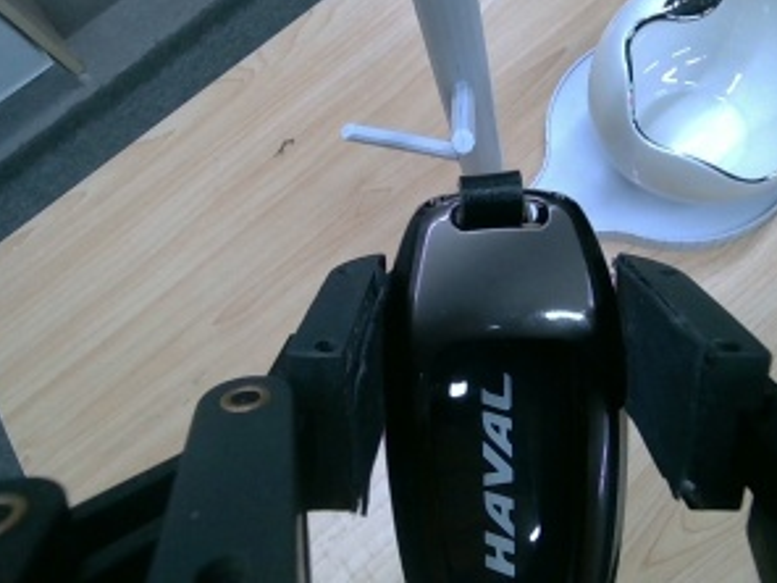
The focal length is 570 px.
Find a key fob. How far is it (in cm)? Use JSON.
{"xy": [502, 326], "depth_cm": 9.1}
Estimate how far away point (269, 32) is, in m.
1.297
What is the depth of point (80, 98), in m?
1.297
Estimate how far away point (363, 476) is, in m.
0.082
